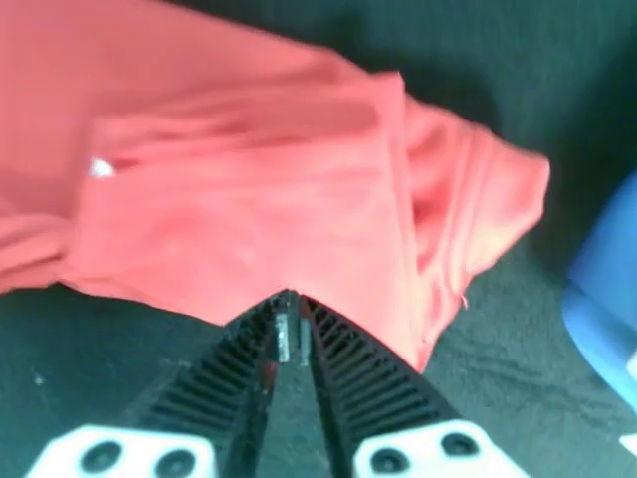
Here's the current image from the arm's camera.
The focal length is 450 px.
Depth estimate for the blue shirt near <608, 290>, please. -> 14.9 centimeters
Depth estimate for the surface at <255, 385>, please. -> 9.5 centimeters
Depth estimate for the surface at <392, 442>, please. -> 7.8 centimeters
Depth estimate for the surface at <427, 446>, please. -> 7.7 centimeters
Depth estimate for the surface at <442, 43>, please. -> 16.0 centimeters
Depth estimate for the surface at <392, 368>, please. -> 9.8 centimeters
